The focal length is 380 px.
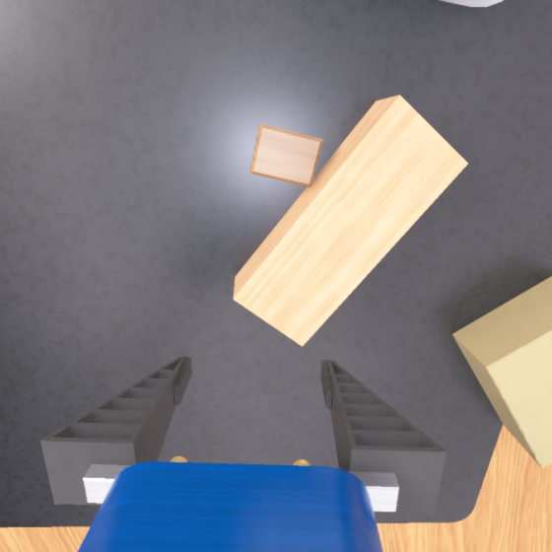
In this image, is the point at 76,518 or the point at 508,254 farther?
the point at 76,518

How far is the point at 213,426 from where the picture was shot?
0.825ft

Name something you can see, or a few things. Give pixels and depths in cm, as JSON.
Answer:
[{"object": "block", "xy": [347, 219], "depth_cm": 17.7}, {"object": "box", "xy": [517, 366], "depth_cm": 20.5}]

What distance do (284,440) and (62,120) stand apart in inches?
8.97

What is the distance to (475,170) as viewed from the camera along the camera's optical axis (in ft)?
0.672

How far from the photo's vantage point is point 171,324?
224 mm

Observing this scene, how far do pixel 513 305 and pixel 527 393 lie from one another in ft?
0.167

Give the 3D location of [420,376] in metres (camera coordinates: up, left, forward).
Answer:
(-0.065, -0.094, 0.249)

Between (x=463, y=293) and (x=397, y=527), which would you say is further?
(x=397, y=527)

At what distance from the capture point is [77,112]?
182mm

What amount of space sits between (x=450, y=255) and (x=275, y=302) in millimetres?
109

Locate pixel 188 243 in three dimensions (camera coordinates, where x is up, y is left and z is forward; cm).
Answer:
(1.7, 4.7, 20.8)

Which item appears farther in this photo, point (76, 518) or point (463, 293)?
point (76, 518)

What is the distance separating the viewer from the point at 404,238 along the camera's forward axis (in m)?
0.215

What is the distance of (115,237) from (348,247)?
12.2 cm

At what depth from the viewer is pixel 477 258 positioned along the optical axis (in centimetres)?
22.3

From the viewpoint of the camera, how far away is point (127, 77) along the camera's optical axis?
0.587ft

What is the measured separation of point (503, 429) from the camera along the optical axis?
10.62 inches
